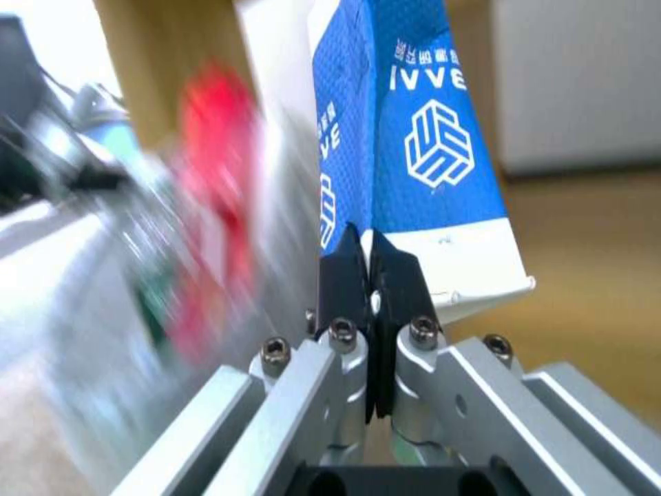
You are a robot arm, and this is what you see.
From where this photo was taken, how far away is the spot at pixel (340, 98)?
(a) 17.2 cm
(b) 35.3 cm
(a) 17.2 cm

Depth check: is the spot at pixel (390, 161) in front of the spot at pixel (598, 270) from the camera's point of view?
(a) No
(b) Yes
(b) Yes

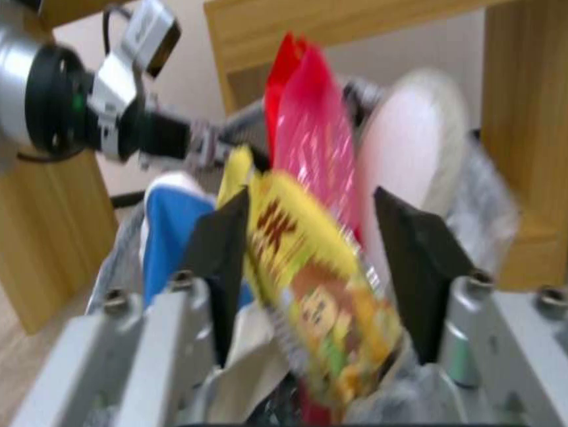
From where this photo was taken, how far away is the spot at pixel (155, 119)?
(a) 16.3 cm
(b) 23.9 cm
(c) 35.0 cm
(b) 23.9 cm

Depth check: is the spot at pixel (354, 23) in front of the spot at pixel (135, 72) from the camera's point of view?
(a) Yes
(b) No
(b) No

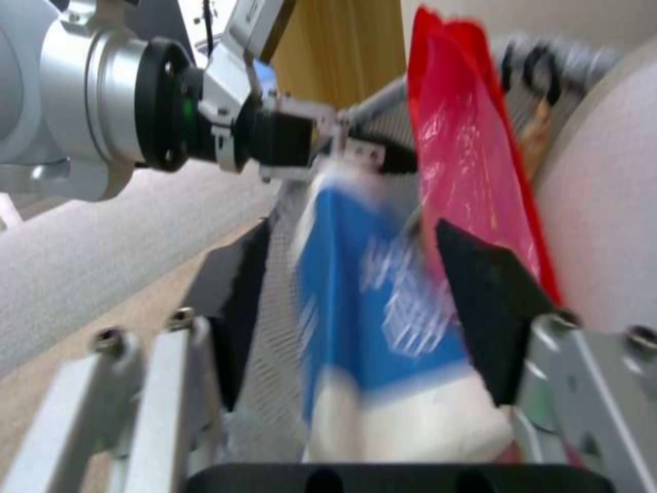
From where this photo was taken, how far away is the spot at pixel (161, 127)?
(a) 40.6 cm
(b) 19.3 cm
(b) 19.3 cm

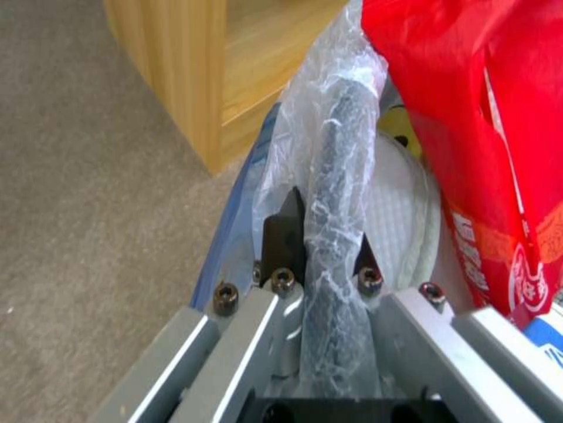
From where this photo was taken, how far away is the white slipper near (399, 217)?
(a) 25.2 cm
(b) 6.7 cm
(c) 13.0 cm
(c) 13.0 cm

